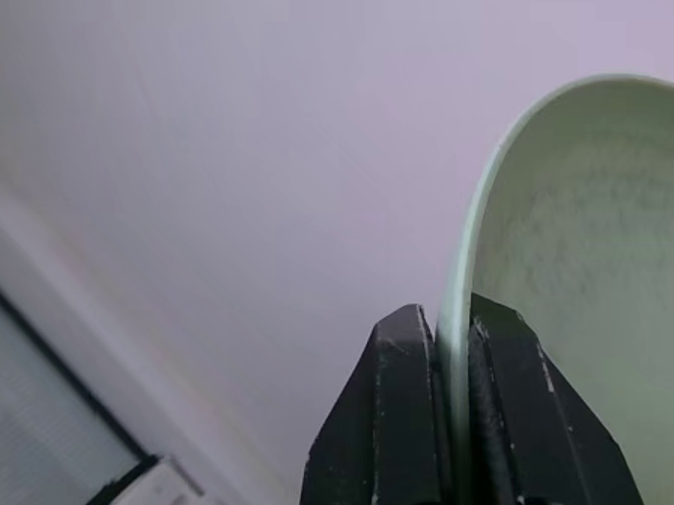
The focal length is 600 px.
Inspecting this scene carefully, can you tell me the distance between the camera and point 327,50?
0.851m

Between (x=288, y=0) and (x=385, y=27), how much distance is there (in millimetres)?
149

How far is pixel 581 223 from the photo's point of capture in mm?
141

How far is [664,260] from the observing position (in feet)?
0.514

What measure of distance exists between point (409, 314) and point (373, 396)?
0.69 inches

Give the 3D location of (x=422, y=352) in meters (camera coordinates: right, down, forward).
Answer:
(0.011, 0.012, 0.073)

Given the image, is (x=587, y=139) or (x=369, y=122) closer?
(x=587, y=139)

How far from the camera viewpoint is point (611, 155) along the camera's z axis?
0.148 meters

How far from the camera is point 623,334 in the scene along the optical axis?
143 mm

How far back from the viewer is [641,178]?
0.504 feet

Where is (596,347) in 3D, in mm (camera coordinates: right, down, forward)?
(61, 23, 136)

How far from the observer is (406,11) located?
0.787 meters

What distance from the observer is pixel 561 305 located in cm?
13.1

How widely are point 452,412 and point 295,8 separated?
0.860m

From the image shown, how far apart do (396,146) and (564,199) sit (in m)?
0.734

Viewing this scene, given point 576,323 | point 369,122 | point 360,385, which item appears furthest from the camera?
point 369,122

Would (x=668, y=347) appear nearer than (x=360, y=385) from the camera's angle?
No

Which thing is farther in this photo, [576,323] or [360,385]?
[576,323]

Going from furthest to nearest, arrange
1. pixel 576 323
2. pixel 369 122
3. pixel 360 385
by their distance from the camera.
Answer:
pixel 369 122 > pixel 576 323 > pixel 360 385

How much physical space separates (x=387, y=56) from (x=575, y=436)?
806mm

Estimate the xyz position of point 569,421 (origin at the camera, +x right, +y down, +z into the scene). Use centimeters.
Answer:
(2.6, 1.9, 6.3)

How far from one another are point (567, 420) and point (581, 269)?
0.083 metres

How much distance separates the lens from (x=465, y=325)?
0.076 m
